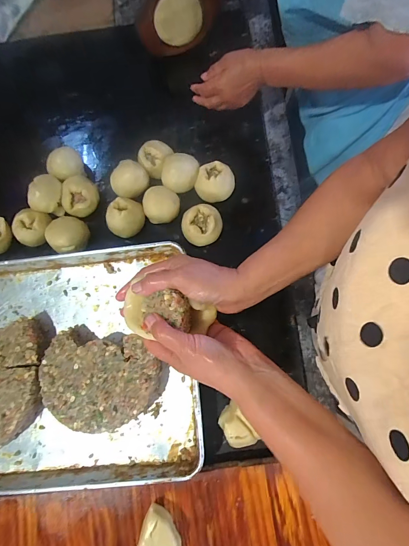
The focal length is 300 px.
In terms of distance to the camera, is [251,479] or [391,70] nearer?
[391,70]

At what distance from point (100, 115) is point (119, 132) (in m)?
0.067

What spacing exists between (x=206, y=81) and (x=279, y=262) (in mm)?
444

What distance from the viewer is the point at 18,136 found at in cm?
74.7

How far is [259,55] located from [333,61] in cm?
13.4

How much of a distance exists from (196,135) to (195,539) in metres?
0.753

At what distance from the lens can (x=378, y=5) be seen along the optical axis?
381mm

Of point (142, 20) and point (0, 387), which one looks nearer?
point (0, 387)

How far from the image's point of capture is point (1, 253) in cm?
62.1

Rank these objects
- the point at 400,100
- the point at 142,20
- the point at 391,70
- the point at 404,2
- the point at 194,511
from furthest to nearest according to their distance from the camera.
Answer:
the point at 142,20, the point at 400,100, the point at 194,511, the point at 391,70, the point at 404,2

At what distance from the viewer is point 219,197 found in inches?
24.46

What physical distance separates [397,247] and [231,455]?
1.563 feet

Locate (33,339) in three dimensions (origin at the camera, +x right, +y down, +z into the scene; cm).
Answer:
(-31.4, 12.2, 55.0)

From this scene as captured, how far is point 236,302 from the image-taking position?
331 millimetres

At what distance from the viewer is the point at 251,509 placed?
470 millimetres

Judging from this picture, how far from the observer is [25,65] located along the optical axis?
2.335ft

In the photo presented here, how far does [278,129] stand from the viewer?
0.693 metres

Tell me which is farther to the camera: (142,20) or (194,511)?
(142,20)

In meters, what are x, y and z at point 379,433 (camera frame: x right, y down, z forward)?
(0.135, 0.124, 0.233)

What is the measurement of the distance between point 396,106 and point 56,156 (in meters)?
0.653

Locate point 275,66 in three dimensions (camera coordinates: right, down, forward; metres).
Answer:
(0.119, -0.348, 0.527)

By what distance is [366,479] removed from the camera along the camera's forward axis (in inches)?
9.31

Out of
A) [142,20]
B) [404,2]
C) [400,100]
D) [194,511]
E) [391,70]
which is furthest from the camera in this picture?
[142,20]
